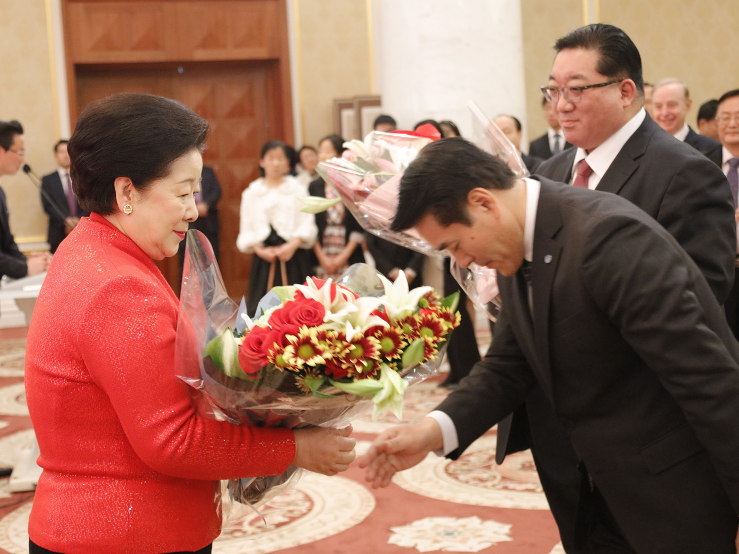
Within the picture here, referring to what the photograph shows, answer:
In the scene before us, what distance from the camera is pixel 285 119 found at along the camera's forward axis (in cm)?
926

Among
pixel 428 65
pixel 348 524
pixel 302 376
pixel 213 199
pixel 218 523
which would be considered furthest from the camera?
pixel 213 199

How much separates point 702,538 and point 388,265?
4.25 m

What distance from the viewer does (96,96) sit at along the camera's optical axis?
9.14m

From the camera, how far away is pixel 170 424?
4.62 feet

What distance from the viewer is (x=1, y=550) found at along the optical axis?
3351 mm

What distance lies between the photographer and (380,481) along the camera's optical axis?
6.13 feet

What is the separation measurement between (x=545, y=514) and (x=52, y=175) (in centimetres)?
633

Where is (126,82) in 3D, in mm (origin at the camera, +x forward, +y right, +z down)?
(9256, -2601, -2077)

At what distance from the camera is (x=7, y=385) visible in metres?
6.34

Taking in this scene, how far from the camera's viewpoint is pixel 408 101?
6600mm

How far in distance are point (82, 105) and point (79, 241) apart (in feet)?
27.1

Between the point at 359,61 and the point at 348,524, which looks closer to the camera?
the point at 348,524

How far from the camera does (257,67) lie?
9453mm

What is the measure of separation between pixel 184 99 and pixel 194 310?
27.2 feet

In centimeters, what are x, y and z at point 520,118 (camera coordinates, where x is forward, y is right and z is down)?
(661, 114, -120)

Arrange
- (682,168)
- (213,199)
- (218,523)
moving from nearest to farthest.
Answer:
(218,523) → (682,168) → (213,199)

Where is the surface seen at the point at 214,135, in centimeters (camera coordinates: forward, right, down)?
(935, -166, -153)

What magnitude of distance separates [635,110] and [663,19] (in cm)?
799

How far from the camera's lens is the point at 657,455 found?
159 centimetres

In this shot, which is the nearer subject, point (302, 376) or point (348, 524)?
point (302, 376)

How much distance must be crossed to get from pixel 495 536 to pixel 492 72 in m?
4.04
